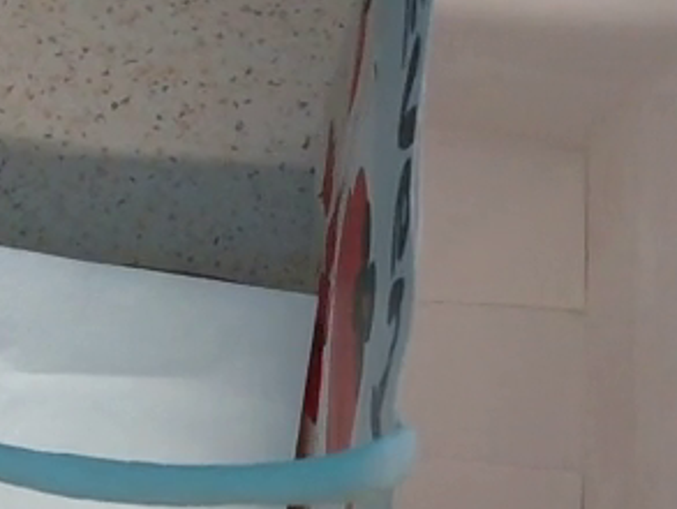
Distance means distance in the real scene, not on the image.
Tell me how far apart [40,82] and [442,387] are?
0.208 m

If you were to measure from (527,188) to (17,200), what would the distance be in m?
0.207

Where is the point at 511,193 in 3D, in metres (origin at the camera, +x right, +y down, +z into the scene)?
(0.070, -0.024, 0.369)

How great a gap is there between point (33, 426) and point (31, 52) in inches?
6.80

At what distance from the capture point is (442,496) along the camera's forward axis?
1.114 feet

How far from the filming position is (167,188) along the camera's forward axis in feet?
1.229

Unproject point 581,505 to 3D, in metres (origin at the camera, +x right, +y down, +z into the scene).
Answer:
(0.095, 0.098, 0.340)

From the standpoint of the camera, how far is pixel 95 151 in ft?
1.241

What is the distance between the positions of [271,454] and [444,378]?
0.090 meters

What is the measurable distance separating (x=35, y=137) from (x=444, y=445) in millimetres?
208

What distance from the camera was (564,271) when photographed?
36.2 centimetres

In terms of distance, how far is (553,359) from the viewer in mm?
354

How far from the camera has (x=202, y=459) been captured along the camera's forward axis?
28.8 centimetres

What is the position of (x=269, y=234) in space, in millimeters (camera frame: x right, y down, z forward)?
(-28, -7, 370)

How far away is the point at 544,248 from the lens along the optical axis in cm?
36.4

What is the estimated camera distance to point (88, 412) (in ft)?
0.958

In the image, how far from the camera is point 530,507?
33.9 cm

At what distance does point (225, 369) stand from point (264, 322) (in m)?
0.020
